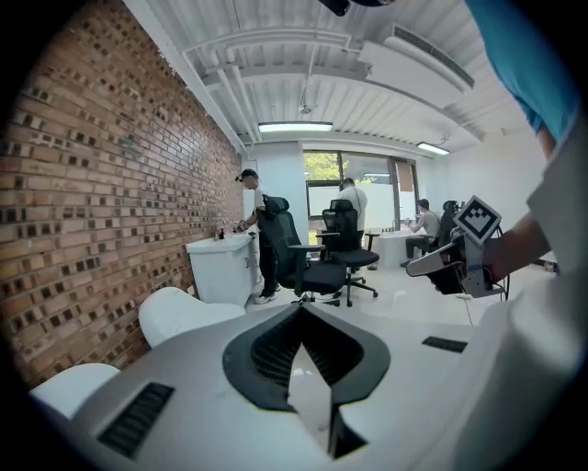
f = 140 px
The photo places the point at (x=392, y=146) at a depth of 10 feet.
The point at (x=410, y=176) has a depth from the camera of 11 feet.
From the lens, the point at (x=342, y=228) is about 6 feet away.
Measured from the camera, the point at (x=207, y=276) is 4 feet away.
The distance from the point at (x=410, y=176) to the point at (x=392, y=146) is 4 feet.
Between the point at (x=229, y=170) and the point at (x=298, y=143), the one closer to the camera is the point at (x=229, y=170).
